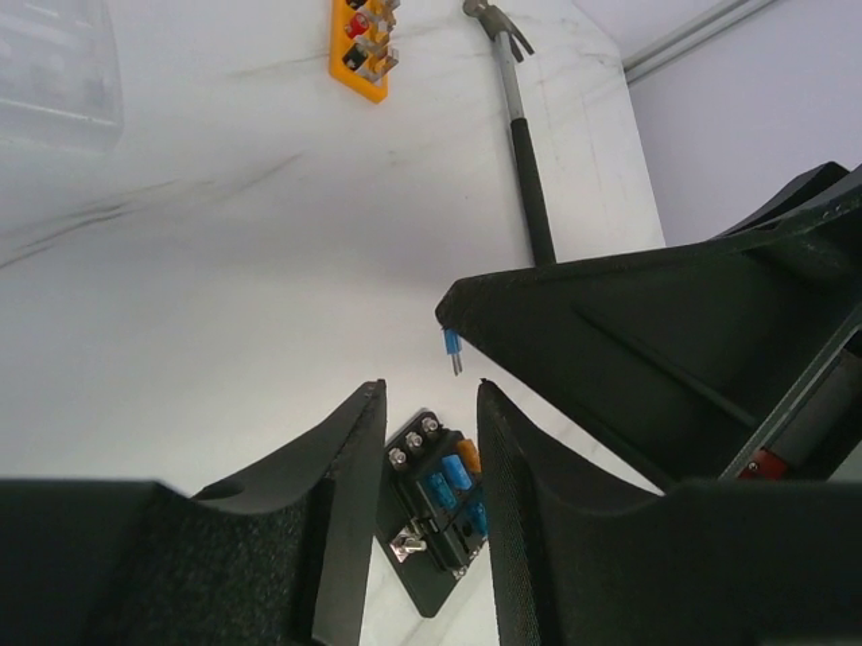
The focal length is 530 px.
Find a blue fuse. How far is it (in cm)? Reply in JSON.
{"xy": [455, 474], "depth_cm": 27.4}
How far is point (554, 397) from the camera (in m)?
0.134
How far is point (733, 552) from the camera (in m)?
0.031
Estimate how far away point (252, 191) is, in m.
0.258
